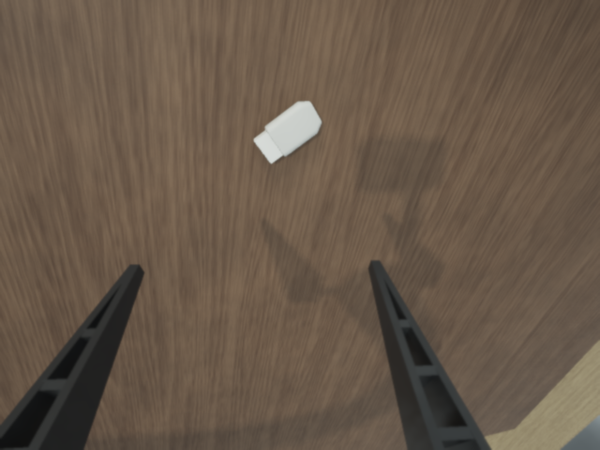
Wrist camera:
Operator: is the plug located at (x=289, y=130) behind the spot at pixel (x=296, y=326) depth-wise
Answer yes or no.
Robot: No.
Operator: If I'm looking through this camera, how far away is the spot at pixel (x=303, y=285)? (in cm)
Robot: 25.9
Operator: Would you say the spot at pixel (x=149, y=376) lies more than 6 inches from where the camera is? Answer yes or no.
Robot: Yes.
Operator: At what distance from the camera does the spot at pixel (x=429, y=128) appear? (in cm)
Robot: 21.4
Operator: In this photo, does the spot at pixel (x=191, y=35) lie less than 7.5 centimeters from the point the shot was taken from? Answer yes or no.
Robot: No.
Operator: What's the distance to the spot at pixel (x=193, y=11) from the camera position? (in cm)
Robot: 14.6
